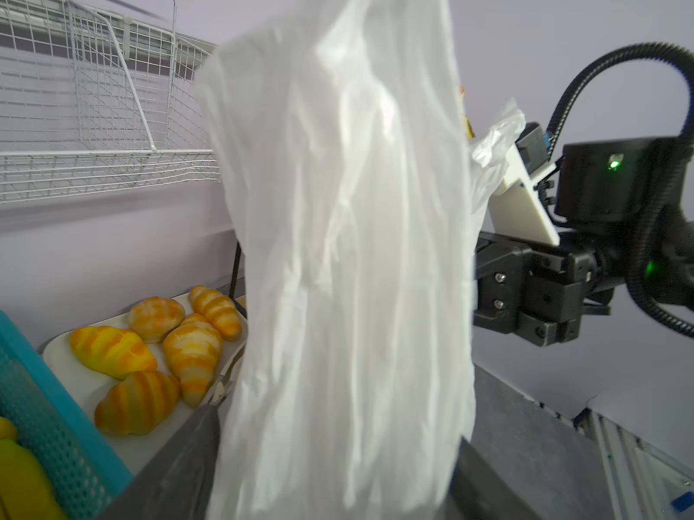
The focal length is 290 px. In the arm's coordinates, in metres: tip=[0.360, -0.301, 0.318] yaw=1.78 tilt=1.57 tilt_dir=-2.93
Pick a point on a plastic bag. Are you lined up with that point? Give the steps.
Plastic bag: pixel (329, 94)
Going straight down, the gripper lands at: (307, 424)
Offset right in the image ≈ -0.015 m (measured parallel to the ground, though from here the point appears right of the landing spot)
Offset up in the image ≈ -0.005 m (measured parallel to the ground, though from here the point appears above the landing spot)
Image right, in the arm's axes = (cos(yaw), sin(yaw)) = (cos(1.78), sin(1.78)) = (-0.208, 0.978)
Image up, in the arm's axes = (-sin(yaw), cos(yaw)) = (-0.978, -0.208)
Move = offset right · image right + offset up · image up = -0.015 · (-0.208, 0.978) + (-0.005) · (-0.978, -0.208) = (0.008, -0.014) m
New position = tip + move = (0.360, -0.301) + (0.008, -0.014) = (0.368, -0.315) m
Distance to move = √(0.008² + (-0.014)²) = 0.016 m
Lined up (within 0.02 m)? 0.016 < 0.02, so yes
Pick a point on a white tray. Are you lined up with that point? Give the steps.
White tray: pixel (86, 383)
Going straight down, the gripper lands at: (307, 424)
Offset right in the image ≈ -0.232 m
Offset up in the image ≈ 0.212 m
Image right, in the arm's axes = (cos(yaw), sin(yaw)) = (cos(1.78), sin(1.78)) = (-0.208, 0.978)
Image up, in the arm's axes = (-sin(yaw), cos(yaw)) = (-0.978, -0.208)
Move = offset right · image right + offset up · image up = -0.232 · (-0.208, 0.978) + 0.212 · (-0.978, -0.208) = (-0.159, -0.271) m
New position = tip + move = (0.360, -0.301) + (-0.159, -0.271) = (0.201, -0.572) m
Distance to move = √((-0.159)² + (-0.271)²) = 0.314 m
Lined up (within 0.02 m)? 0.314 ≥ 0.02, so no
